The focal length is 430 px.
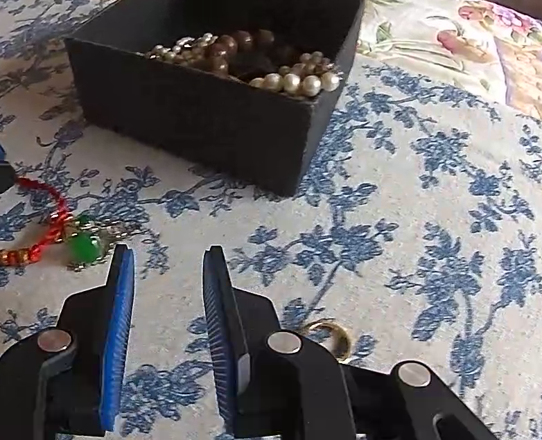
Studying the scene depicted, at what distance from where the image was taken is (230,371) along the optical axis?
0.078 meters

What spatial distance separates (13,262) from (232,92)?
4.66 inches

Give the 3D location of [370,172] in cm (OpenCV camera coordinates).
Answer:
(5.2, -2.3, 21.9)

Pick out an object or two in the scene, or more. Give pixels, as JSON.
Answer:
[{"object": "gold ring", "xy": [327, 335]}, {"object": "bracelet", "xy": [52, 196]}]

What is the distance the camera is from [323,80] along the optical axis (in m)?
0.159

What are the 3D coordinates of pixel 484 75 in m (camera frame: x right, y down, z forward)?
(0.493, -0.289, 0.829)

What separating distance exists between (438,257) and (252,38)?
0.514 ft

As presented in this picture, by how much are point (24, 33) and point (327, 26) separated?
240 mm

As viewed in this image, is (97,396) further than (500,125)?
No

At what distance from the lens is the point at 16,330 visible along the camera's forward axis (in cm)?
14.5

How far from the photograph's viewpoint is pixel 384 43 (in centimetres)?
86.7

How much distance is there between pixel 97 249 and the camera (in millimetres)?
163

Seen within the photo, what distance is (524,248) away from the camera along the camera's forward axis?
197mm

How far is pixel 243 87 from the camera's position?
0.162 metres

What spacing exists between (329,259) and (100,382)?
5.04 inches

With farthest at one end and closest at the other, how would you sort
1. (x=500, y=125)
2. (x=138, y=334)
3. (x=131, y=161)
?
(x=500, y=125)
(x=131, y=161)
(x=138, y=334)

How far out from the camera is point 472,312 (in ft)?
0.572

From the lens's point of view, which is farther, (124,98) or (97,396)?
(124,98)
